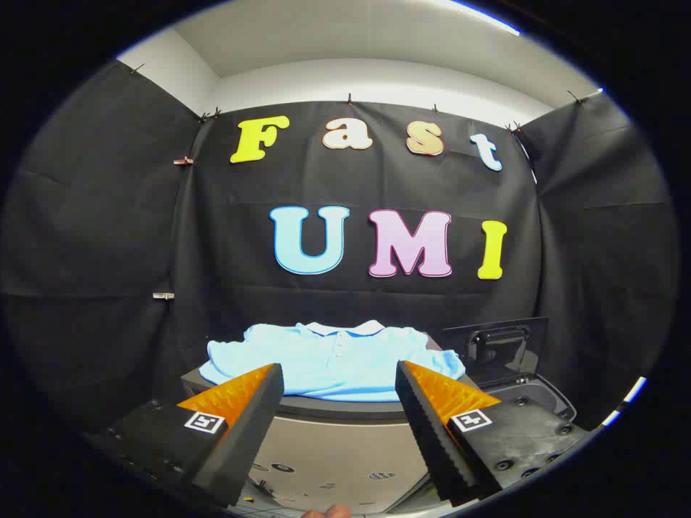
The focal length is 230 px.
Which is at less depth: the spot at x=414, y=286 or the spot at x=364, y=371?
The spot at x=364, y=371.
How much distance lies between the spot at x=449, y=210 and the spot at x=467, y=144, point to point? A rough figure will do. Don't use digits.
Forty-seven centimetres.
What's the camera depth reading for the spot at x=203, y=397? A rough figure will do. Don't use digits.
Eight centimetres.
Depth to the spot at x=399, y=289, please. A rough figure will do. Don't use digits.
Ninety-six centimetres.
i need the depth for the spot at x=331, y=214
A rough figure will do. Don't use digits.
Ninety-four centimetres.
